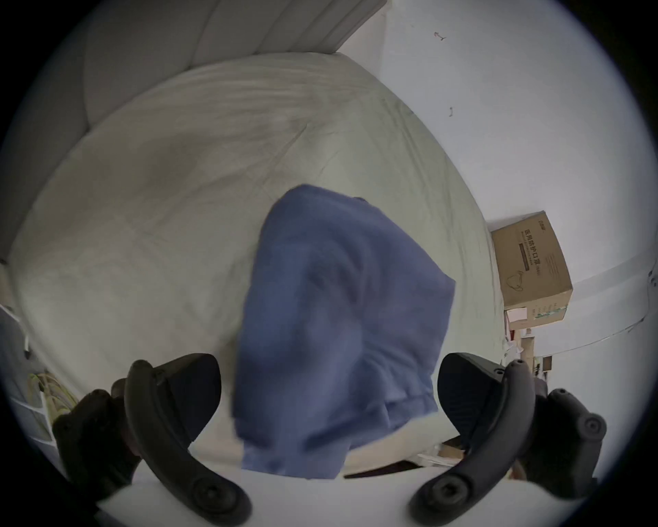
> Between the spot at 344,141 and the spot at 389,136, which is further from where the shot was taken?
The more distant is the spot at 389,136.
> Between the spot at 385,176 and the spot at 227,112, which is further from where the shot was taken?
The more distant is the spot at 385,176.
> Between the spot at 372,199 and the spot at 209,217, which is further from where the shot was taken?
The more distant is the spot at 372,199.
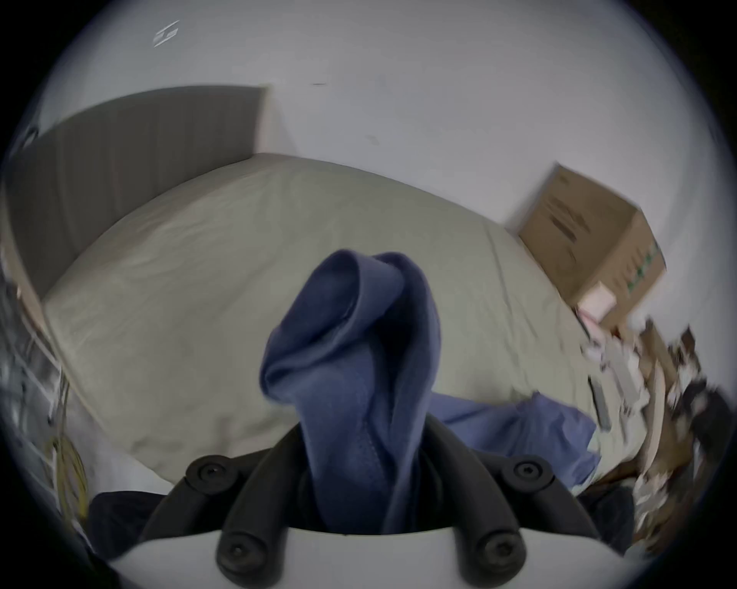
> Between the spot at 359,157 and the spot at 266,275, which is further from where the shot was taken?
The more distant is the spot at 359,157.
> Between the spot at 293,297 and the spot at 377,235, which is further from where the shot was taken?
The more distant is the spot at 377,235.
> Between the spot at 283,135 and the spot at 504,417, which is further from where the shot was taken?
The more distant is the spot at 283,135.
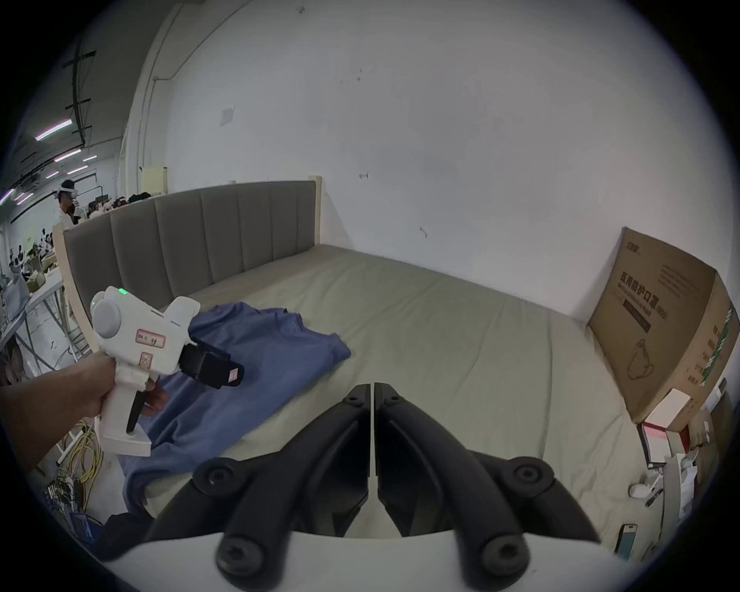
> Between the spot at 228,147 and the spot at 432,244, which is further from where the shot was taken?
The more distant is the spot at 228,147.
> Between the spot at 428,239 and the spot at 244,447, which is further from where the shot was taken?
The more distant is the spot at 428,239.
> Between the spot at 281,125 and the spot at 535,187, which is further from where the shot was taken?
The more distant is the spot at 281,125.
